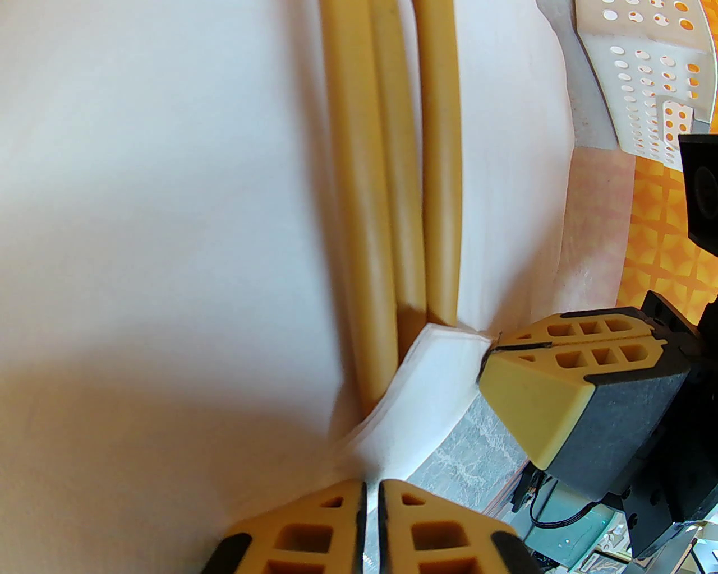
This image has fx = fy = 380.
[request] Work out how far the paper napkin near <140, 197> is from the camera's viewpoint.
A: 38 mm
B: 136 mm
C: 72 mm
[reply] A
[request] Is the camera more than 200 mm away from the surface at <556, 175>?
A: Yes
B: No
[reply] B
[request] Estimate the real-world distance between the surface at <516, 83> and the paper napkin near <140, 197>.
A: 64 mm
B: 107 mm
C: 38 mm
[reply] B
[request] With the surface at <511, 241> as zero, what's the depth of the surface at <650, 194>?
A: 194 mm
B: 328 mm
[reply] B
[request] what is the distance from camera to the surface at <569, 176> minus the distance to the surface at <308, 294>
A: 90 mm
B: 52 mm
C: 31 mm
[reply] A
